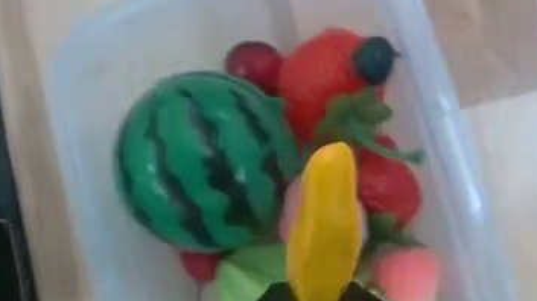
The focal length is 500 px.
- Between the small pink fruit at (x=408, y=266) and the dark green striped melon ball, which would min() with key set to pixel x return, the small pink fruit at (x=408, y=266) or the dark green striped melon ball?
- The dark green striped melon ball
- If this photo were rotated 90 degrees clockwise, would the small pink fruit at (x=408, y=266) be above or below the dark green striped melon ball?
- Below
